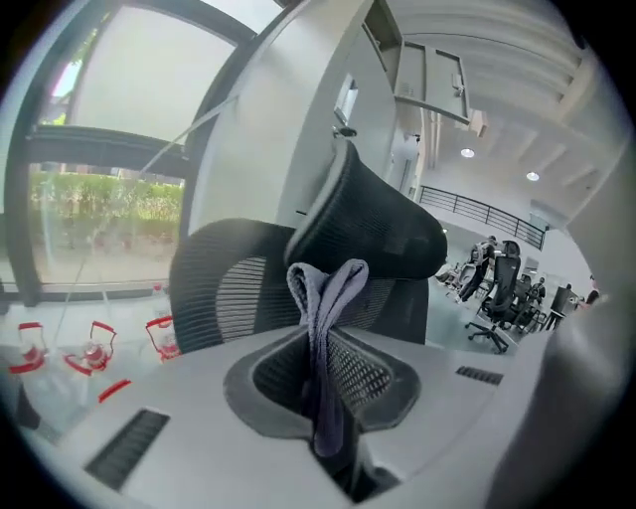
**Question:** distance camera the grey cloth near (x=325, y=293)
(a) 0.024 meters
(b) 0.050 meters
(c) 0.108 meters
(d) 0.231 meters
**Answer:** c

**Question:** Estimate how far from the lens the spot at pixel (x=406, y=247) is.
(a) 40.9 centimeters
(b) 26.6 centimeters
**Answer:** b

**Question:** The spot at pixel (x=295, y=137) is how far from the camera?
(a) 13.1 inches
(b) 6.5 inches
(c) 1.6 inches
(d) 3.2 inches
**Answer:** b

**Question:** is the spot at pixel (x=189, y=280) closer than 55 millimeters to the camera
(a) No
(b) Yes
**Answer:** a

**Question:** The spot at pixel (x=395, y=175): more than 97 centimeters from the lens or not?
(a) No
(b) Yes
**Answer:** a

